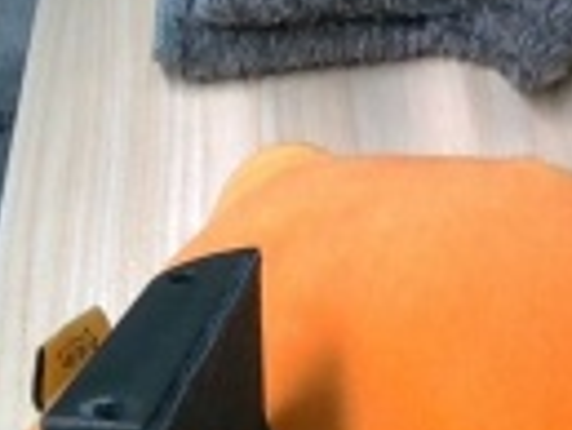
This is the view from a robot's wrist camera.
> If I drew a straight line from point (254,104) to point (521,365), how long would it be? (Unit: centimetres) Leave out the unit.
19.6
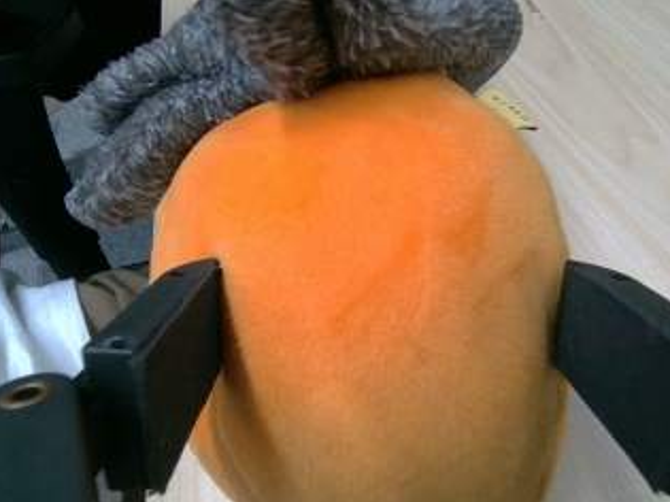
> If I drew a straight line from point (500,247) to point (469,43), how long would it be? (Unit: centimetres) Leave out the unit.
6.6
